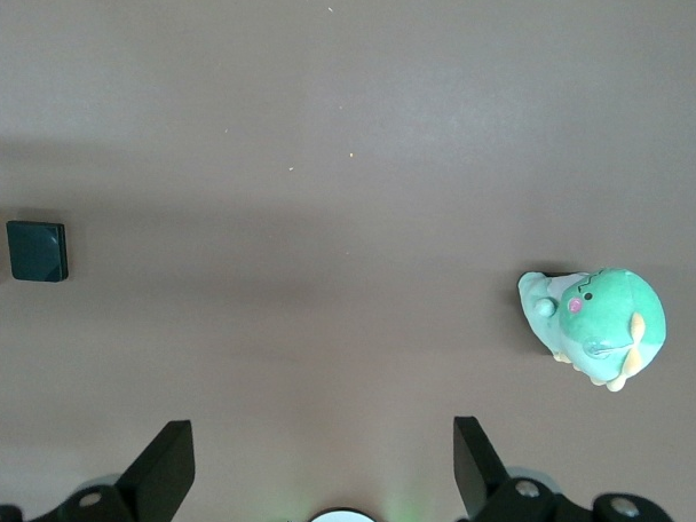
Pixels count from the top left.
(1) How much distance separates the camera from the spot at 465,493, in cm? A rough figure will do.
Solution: About 13 centimetres from the camera.
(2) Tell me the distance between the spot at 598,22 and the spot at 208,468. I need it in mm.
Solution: I get 846 millimetres.
